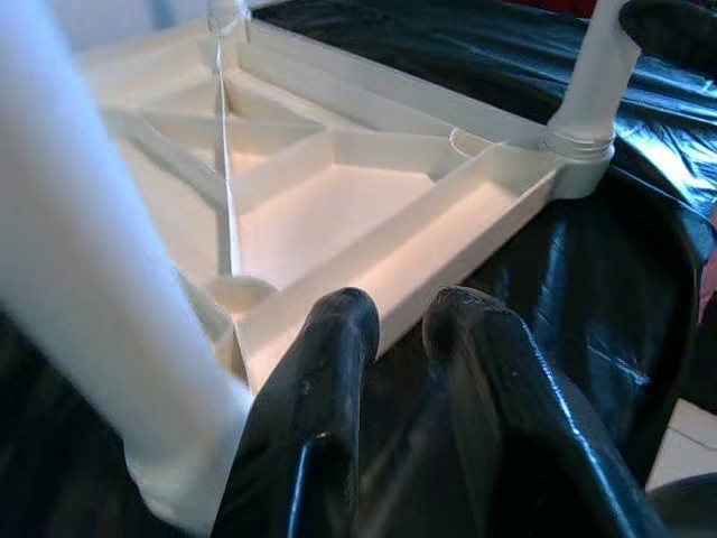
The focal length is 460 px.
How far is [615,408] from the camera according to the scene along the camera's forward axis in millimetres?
224

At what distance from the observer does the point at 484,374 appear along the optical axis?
2.63 inches

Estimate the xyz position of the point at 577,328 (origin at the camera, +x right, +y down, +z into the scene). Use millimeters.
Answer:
(122, 34, 255)

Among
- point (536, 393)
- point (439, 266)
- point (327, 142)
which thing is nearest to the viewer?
point (536, 393)

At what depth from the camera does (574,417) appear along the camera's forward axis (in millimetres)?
59

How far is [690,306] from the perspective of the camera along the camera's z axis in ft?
0.878

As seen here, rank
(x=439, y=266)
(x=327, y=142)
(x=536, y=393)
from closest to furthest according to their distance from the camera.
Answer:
(x=536, y=393) < (x=439, y=266) < (x=327, y=142)

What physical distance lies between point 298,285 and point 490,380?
14.7 centimetres

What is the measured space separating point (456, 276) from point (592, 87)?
6.24 inches

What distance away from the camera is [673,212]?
31.4 centimetres

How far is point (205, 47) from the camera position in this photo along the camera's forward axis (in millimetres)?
449

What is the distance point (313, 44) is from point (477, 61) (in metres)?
0.188

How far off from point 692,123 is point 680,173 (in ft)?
0.322

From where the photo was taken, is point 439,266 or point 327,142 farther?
point 327,142

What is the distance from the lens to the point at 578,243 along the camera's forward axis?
0.299 metres

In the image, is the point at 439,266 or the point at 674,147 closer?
the point at 439,266

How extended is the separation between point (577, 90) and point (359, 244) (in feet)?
0.622

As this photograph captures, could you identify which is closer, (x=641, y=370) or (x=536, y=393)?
(x=536, y=393)

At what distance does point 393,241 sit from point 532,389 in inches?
7.74

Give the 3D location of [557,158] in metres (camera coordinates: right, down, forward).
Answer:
(0.136, -0.076, 0.314)

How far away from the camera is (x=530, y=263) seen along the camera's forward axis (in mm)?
285

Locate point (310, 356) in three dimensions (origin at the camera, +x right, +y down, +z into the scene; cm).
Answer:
(-0.8, 1.4, 7.0)

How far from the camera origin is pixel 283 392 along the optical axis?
6.5cm
